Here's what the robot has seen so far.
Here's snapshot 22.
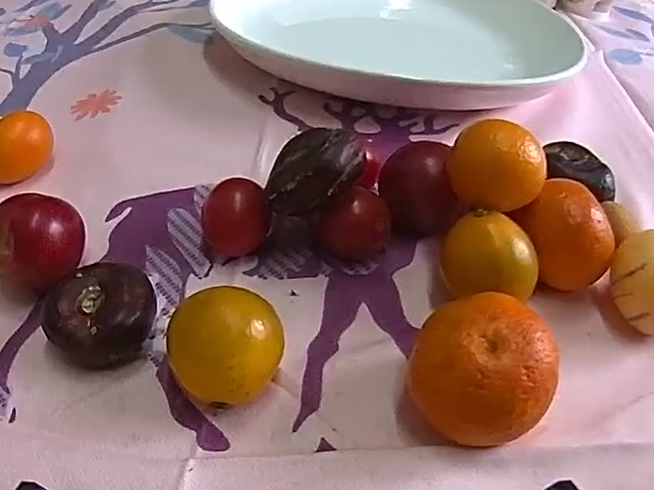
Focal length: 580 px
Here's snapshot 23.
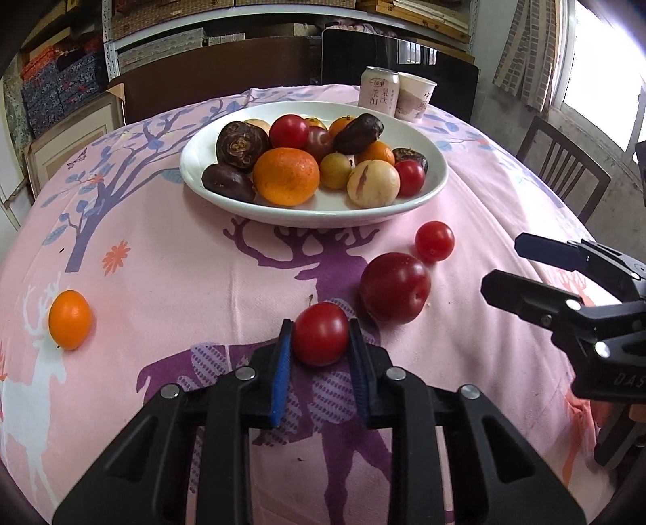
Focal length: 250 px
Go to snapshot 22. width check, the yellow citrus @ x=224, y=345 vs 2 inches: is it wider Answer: No.
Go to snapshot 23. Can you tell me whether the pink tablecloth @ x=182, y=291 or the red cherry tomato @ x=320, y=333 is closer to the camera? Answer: The red cherry tomato.
